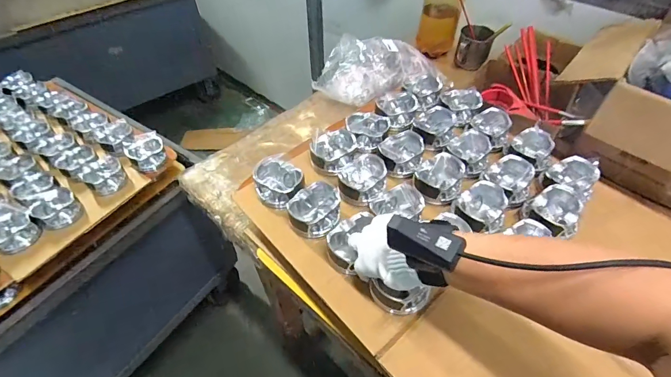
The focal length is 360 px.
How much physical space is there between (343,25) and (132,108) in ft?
4.378

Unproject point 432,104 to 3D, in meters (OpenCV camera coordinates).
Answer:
(0.201, -0.175, 0.740)

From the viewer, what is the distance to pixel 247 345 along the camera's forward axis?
4.114ft

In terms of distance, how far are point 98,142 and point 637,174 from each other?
1.168 metres

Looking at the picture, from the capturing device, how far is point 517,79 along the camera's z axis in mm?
815

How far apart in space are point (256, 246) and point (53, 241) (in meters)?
0.458

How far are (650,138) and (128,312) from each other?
1285 millimetres

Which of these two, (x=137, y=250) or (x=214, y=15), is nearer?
(x=137, y=250)

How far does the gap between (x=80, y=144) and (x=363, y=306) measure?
0.807 m

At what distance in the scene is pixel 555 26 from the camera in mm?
906

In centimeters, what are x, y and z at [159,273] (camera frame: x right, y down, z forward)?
(-53.5, 25.8, 108.6)

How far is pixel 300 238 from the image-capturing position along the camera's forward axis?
1.809 feet

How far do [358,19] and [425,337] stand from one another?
49.33 inches

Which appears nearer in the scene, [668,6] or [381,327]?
[381,327]

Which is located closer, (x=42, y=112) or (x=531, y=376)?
(x=531, y=376)

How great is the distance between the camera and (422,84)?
0.756 m

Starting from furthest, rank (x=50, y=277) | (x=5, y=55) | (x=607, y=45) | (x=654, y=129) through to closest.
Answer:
(x=5, y=55)
(x=50, y=277)
(x=607, y=45)
(x=654, y=129)

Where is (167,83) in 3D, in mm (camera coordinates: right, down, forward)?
(-966, -605, 2057)

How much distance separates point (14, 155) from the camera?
2.749ft

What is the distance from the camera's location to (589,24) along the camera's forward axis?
850 millimetres

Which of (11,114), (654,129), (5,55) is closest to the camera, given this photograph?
(654,129)

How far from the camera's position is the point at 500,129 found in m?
0.665

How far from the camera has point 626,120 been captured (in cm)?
61.7
